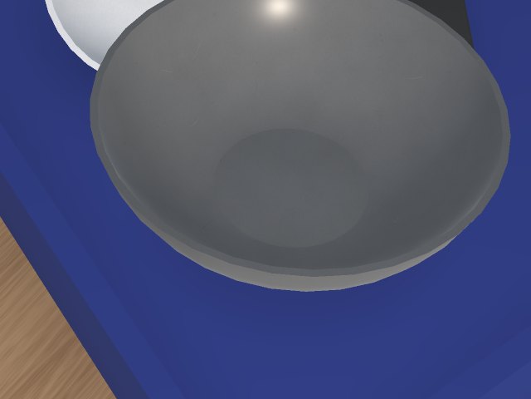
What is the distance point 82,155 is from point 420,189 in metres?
0.157

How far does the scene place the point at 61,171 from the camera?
1.511 ft

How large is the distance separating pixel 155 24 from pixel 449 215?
0.146 meters

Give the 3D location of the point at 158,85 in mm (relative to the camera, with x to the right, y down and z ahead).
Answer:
(-46, -49, 431)

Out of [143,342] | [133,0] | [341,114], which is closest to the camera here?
[143,342]

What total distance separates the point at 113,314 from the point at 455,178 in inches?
6.64

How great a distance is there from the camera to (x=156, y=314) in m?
0.429

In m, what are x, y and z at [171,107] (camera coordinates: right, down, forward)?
(-0.041, -0.040, 0.435)

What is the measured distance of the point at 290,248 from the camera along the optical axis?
0.409m

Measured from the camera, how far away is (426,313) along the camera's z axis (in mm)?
432

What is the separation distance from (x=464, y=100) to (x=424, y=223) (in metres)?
0.057

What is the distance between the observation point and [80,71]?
48.7 cm

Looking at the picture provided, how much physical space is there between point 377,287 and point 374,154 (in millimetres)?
58

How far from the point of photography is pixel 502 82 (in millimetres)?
489

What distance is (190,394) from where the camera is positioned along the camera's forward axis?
41.3 cm

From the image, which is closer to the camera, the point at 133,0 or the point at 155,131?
the point at 155,131

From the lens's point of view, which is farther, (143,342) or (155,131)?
(155,131)

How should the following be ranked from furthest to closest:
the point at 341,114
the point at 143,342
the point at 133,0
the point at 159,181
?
the point at 133,0, the point at 341,114, the point at 159,181, the point at 143,342

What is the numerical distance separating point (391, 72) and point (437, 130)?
0.037 m

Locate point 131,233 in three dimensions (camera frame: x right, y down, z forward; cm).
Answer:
(-6.0, 1.5, 44.7)

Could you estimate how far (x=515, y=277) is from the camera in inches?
17.35

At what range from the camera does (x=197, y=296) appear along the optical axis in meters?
0.433

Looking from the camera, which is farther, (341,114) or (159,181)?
(341,114)
